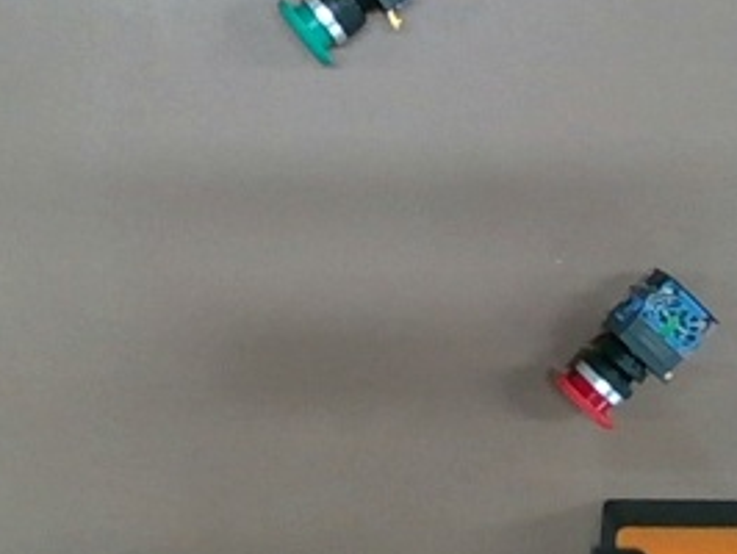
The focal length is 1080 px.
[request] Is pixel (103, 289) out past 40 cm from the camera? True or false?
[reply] true
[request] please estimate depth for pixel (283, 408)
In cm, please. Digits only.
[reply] 56.3
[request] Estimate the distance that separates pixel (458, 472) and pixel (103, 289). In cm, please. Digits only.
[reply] 20.7
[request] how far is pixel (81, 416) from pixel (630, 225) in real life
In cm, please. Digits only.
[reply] 29.8
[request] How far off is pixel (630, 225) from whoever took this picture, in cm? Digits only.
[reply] 54.1
